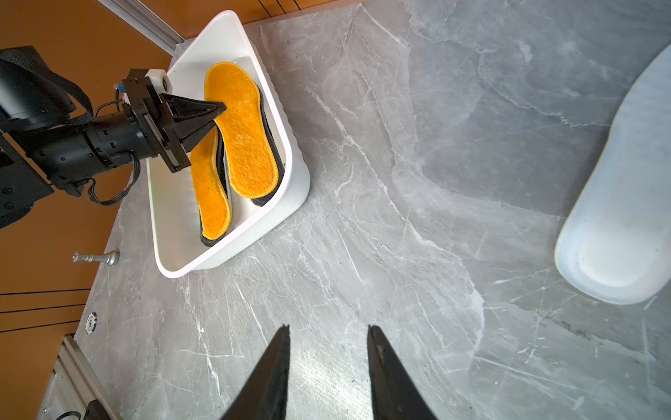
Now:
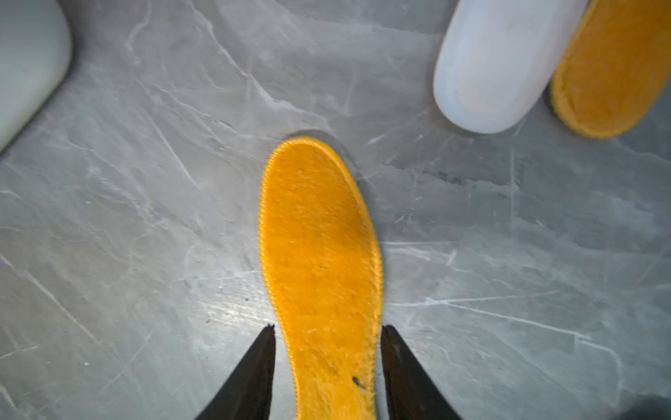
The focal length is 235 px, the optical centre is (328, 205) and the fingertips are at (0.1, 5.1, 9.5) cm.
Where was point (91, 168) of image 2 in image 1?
[301, 255]
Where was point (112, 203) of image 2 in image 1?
[308, 279]
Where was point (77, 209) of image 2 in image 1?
[287, 277]
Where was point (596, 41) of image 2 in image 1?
out of view
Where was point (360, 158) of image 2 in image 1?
[487, 292]
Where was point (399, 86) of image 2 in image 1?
[523, 247]
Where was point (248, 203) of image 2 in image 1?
[395, 302]
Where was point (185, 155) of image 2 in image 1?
[357, 261]
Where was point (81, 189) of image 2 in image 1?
[292, 266]
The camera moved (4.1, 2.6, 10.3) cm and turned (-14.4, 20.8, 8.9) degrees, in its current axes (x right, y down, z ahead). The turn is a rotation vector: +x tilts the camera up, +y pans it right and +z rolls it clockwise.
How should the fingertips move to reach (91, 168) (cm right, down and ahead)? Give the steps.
Same point in image 1: (301, 255)
Lens distortion: small
With the camera's turn undone = (301, 255) rotated by (14.4, -20.8, -8.9) degrees = (213, 208)
Disparity in x = 213 - 91 = 122 px
Pixels from centre = 213 - 328 = -115 px
Depth = (focal length * move right - pixels from centre * move ahead) / disparity = (235 * 4.1 - (-115) * 10.3) / 122 = (963.5 - (-1184.5)) / 122 = 2148 / 122 = 17.6 cm
Right of the camera ~ -17.8 cm
Down from the camera ~ -2.6 cm
From the fingertips = (right, down, depth) - fingertips = (-17.8, -2.6, 17.6) - (0.1, 5.1, 9.5) = (-17.9, -7.7, 8.1) cm
Would the fingertips close on that exact spot? no
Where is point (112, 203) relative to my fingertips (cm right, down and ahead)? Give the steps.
Same point in image 1: (308, 279)
Lens distortion: small
With the camera's turn undone = (308, 279) rotated by (14.4, -20.8, -8.9) degrees = (227, 230)
Disparity in x = 227 - 112 = 115 px
Pixels from centre = 227 - 328 = -101 px
Depth = (focal length * move right - pixels from centre * move ahead) / disparity = (235 * 4.1 - (-101) * 10.3) / 115 = (963.5 - (-1040.3)) / 115 = 2003.8 / 115 = 17.4 cm
Right of the camera = (x - centre x) * depth / focal length = (112 - 328) * 17.4 / 235 = -16.0 cm
Down from the camera = (y - centre y) * depth / focal length = (203 - 205) * 17.4 / 235 = -0.1 cm
From the fingertips = (right, down, depth) - fingertips = (-16.0, -0.1, 17.4) - (0.1, 5.1, 9.5) = (-16.1, -5.2, 7.9) cm
Would the fingertips close on that exact spot? no
